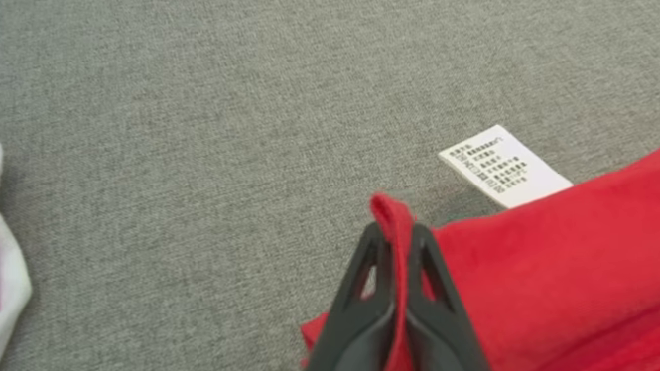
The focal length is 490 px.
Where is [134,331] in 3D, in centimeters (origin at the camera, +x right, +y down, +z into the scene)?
(-5.2, 4.0, 13.3)

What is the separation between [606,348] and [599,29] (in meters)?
0.142

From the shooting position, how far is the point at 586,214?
0.142 meters

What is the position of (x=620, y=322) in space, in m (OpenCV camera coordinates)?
(0.083, 0.039, 0.127)

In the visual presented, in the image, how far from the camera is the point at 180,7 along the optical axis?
21.9 centimetres

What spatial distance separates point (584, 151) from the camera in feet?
0.534

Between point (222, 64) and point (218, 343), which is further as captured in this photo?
point (222, 64)

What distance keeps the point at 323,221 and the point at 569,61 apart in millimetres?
123

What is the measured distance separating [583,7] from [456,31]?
0.064 metres

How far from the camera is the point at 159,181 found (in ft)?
0.532

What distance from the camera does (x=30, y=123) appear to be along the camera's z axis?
18.0cm

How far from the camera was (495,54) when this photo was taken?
194mm

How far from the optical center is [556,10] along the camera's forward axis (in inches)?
8.25

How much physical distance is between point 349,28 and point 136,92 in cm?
8.7

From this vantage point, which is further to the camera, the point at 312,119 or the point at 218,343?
the point at 312,119

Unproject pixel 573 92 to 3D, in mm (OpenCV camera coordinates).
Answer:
(94, -36, 180)

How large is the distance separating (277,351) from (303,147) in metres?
0.070

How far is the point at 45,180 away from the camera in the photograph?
16.5cm

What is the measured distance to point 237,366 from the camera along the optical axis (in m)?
0.127

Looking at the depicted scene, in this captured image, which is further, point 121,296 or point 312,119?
point 312,119

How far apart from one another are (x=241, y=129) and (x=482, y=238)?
0.091 m
